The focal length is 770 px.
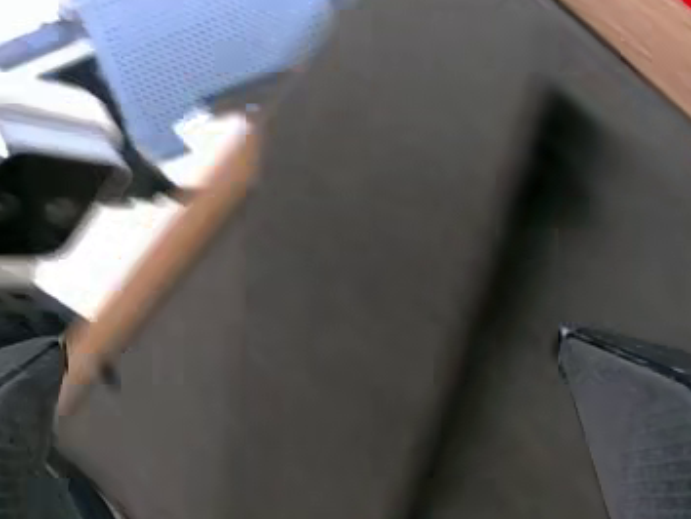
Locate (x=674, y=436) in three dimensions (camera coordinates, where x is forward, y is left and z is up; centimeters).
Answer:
(8.3, -3.3, -1.8)

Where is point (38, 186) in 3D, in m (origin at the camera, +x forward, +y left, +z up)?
(0.182, 0.076, 0.018)

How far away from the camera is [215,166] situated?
17.3cm

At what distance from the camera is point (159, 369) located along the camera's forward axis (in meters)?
0.19

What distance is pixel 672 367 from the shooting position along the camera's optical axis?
0.09 metres

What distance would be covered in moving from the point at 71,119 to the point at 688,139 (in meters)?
0.13

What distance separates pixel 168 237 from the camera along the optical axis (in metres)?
0.18

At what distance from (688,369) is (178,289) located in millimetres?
122

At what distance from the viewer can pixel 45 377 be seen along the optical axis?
0.09 m

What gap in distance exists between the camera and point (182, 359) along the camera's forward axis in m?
0.18

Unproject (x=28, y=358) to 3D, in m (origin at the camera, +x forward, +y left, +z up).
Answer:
(0.087, 0.037, -0.012)

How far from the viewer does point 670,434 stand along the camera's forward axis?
0.275 ft

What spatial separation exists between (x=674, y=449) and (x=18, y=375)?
0.07m

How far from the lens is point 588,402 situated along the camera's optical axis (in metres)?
0.10

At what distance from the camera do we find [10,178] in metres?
0.18

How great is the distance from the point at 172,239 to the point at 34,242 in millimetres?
45
